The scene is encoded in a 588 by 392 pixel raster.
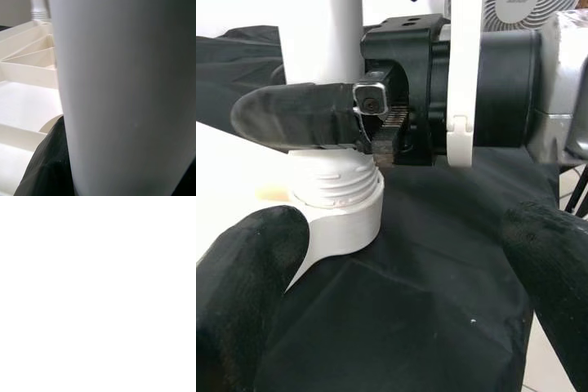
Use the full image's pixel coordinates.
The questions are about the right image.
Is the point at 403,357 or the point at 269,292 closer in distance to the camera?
the point at 269,292

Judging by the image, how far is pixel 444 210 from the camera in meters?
0.257

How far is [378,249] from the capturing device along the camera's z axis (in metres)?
0.228

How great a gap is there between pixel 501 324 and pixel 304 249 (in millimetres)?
134

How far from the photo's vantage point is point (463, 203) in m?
0.264

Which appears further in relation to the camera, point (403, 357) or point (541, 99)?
point (403, 357)

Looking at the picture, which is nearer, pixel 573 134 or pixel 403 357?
pixel 573 134

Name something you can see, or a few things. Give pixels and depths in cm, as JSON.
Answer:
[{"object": "threaded collar", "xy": [334, 184], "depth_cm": 18.4}]

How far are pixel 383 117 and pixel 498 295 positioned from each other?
0.445 ft

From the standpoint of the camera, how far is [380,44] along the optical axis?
121 millimetres

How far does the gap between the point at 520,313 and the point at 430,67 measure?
14.8cm

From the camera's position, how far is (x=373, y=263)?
0.718ft

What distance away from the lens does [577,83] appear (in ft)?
0.349

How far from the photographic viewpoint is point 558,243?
2.92 inches

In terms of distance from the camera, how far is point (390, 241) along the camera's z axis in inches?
9.20

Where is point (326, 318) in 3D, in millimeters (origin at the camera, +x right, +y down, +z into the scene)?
(-37, 69, 186)

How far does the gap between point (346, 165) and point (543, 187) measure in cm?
19.5

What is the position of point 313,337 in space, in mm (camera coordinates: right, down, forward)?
(-42, 76, 177)
